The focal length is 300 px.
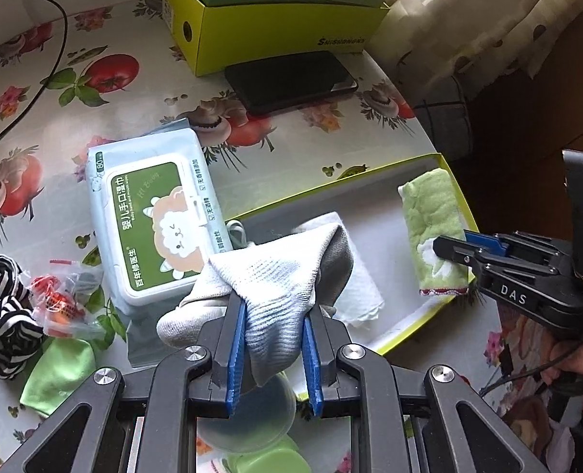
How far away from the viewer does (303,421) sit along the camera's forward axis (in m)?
0.23

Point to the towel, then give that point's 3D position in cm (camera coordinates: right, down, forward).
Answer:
(430,211), at (12.5, -2.1, 24.4)

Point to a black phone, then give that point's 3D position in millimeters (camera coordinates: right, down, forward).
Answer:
(291,84), at (2, -178, 314)

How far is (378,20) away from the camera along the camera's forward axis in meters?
0.33

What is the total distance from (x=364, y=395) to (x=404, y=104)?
1.369 ft

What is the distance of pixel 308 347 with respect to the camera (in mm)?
89

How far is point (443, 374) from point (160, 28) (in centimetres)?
44.3

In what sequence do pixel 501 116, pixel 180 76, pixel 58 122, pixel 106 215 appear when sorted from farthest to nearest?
pixel 501 116
pixel 180 76
pixel 58 122
pixel 106 215

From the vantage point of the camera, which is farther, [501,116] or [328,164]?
[501,116]

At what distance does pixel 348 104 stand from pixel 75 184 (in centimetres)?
32.7

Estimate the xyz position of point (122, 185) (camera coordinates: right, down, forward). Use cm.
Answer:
(-11.2, -3.3, 17.1)

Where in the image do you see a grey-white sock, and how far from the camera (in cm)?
[272,278], 10.9 cm

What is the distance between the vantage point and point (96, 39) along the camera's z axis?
258mm

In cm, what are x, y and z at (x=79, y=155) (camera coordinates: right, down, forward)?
(-20.3, -7.6, 22.2)

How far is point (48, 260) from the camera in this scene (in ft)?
0.63

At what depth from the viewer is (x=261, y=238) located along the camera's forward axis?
25.1 centimetres

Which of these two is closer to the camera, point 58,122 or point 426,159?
point 58,122

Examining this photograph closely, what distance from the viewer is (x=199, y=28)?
225mm

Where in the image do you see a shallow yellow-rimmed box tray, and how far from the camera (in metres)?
(320, 192), 0.264 metres

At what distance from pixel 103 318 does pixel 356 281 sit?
0.22m

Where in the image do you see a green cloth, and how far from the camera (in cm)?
(55, 369), 15.7 cm

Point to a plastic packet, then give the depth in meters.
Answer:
[60,297], 0.166 meters

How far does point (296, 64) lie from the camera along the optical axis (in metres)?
0.33
